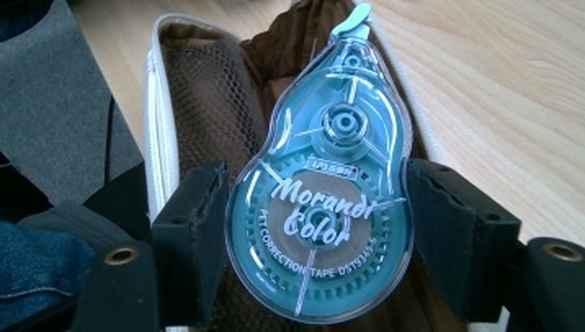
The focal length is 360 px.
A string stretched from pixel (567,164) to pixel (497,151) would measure 1.6 inches.
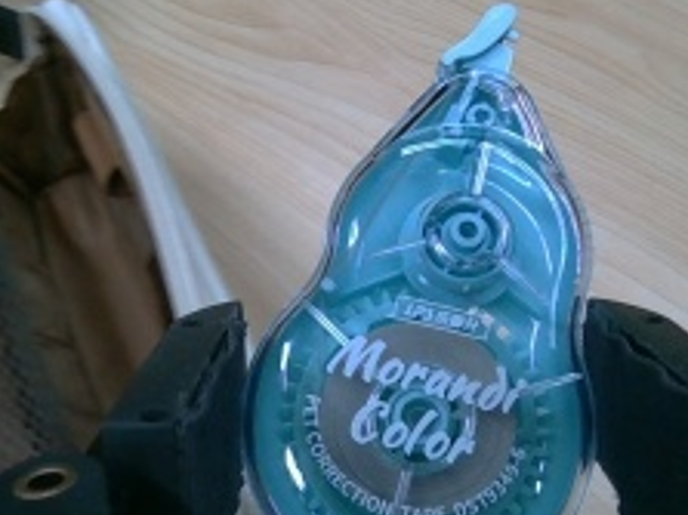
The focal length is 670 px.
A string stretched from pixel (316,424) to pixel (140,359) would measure 7.6 inches.
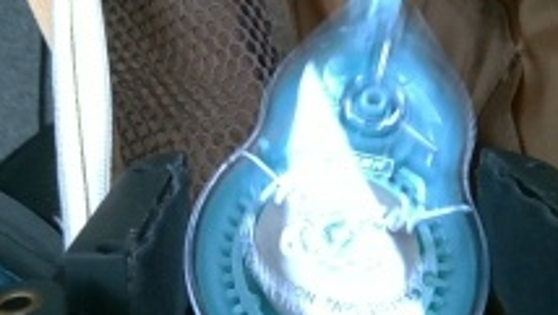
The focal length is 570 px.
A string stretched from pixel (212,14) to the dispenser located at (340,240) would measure 3.2 inches.
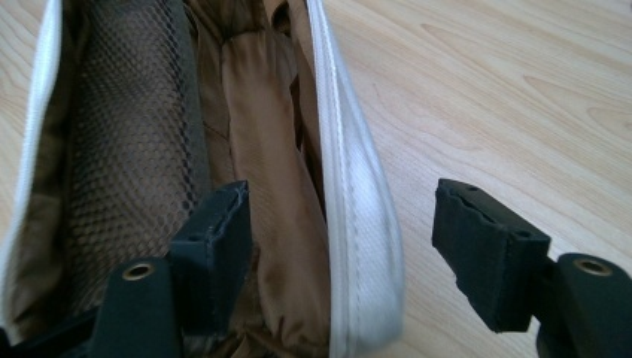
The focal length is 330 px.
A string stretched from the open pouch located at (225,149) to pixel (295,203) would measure 2.2 inches.
